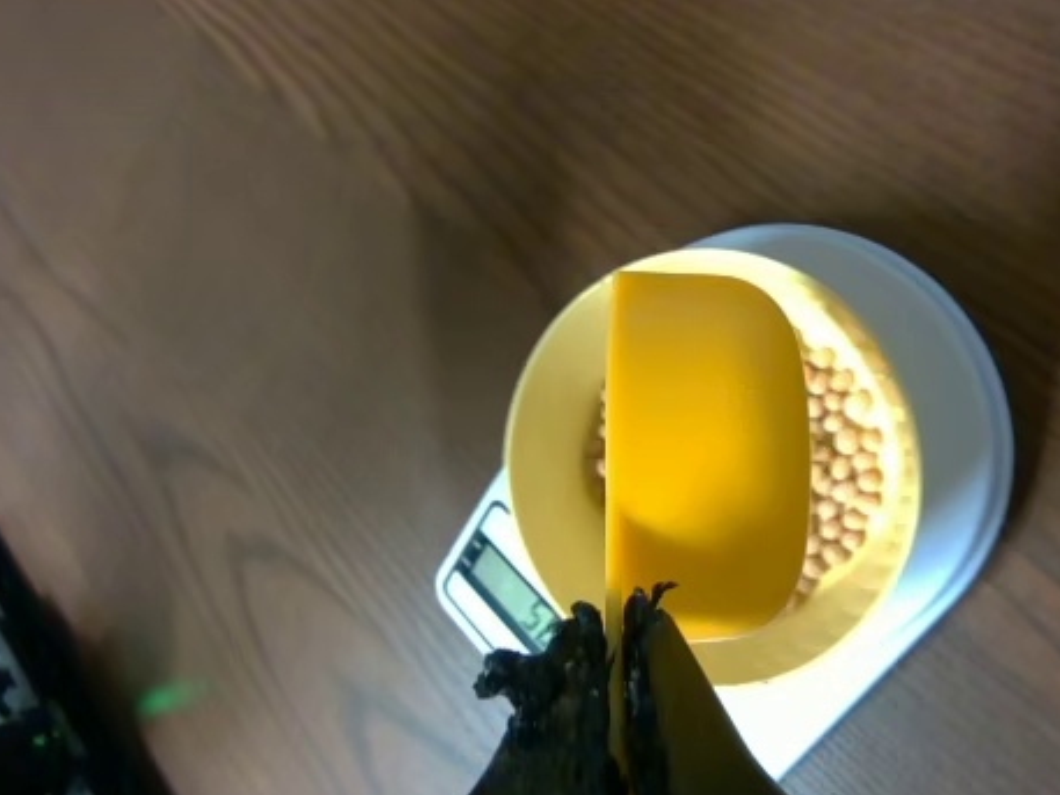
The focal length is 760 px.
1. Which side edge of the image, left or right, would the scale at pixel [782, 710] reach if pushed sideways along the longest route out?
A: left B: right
A
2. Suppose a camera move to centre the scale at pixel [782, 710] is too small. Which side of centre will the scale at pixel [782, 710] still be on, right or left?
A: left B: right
B
